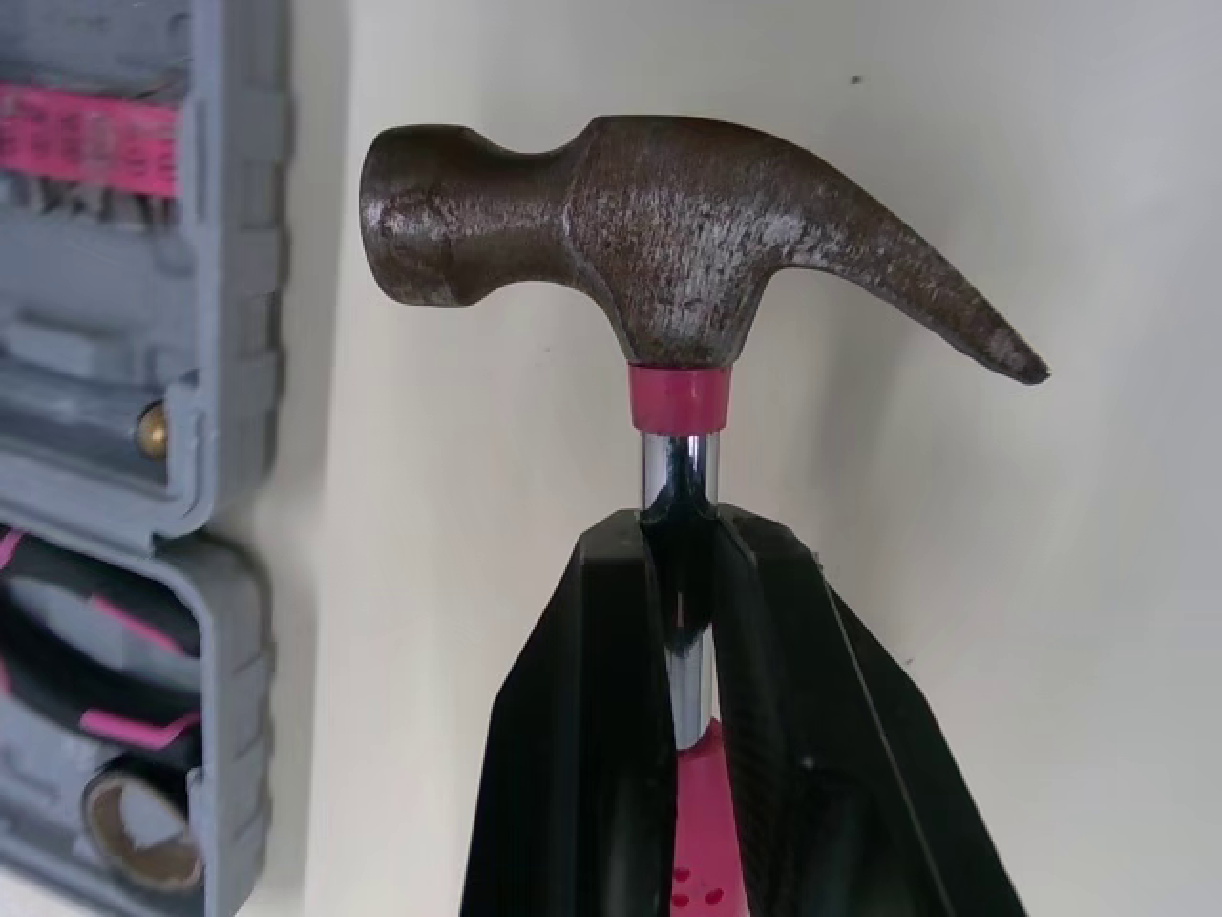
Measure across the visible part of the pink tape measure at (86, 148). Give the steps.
Actual size: about 1.8 cm
Edge pixels: (82, 182), (94, 97)
Apparent size = sqrt((94 - 82)^2 + (182 - 97)^2) = 86 px
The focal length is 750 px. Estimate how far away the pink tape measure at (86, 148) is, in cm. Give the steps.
Distance = focal length * actual size / apparent size = 750 * 1.8 / 86 = 15.7 cm
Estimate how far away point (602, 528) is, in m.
0.091
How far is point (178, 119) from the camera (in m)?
0.144
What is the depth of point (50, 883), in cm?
22.5
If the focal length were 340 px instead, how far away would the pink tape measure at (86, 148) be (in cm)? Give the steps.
Distance = focal length * actual size / apparent size = 340 * 1.8 / 86 = 7.1 cm
